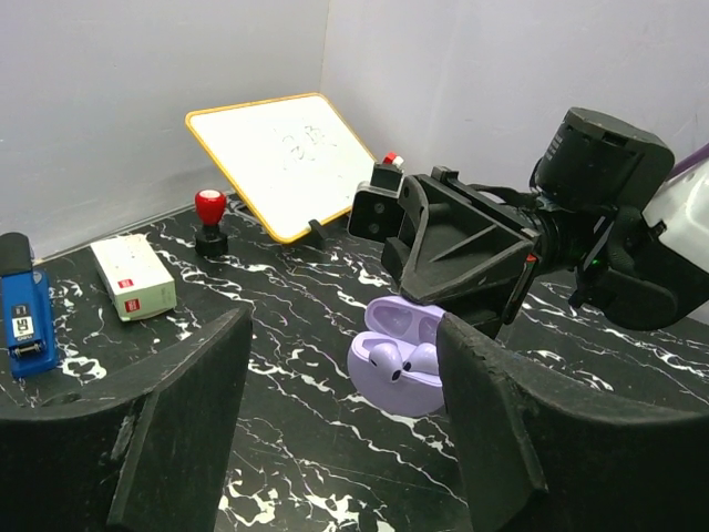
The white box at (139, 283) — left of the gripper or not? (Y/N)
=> Y
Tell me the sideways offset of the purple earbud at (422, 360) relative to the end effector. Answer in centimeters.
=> right by 3.4 cm
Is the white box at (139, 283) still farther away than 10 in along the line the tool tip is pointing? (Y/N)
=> N
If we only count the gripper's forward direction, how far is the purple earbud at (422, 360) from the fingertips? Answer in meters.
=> 0.009 m
